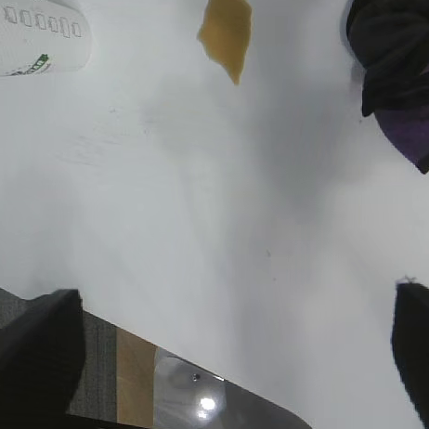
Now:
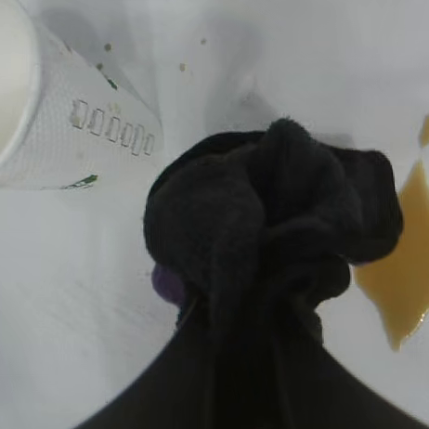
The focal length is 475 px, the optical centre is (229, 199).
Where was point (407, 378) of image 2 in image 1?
[247, 97]
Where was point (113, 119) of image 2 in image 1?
[38, 15]
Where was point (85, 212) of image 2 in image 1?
[67, 91]
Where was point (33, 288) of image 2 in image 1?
[58, 149]
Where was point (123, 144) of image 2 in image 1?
[53, 30]
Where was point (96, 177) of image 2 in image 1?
[47, 56]
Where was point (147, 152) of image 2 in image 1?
[77, 35]
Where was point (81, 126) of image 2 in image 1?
[15, 22]
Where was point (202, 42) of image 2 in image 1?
out of view
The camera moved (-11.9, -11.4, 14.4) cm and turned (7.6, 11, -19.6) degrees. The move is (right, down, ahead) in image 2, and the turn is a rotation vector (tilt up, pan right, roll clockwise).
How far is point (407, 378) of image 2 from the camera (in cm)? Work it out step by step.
In image 1: (247, 97)
Lens distortion: small
With the camera's turn undone = (247, 97) rotated by (-7.6, -11, 19.6) degrees = (180, 156)
Shift in x = 180 - 407 = -227 px
Pixels from centre = 180 - 229 = -49 px
Depth = (focal length * move right - pixels from centre * move ahead) / shift = (475 * (-11.9) - (-49) * 14.4) / (-227) = (-5652.5 - (-705.6)) / (-227) = -4946.9 / (-227) = 21.8 cm
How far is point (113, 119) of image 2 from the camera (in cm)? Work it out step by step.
In image 1: (38, 15)
Lens distortion: small
With the camera's turn undone = (38, 15) rotated by (-7.6, -11, 19.6) degrees = (5, 1)
Shift in y = 1 - 119 = -118 px
Pixels from centre = 1 - 199 = -198 px
Depth = (focal length * move down - pixels from centre * move ahead) / shift = (475 * (-11.4) - (-198) * 14.4) / (-118) = (-5415 - (-2851.2)) / (-118) = -2563.8 / (-118) = 21.7 cm
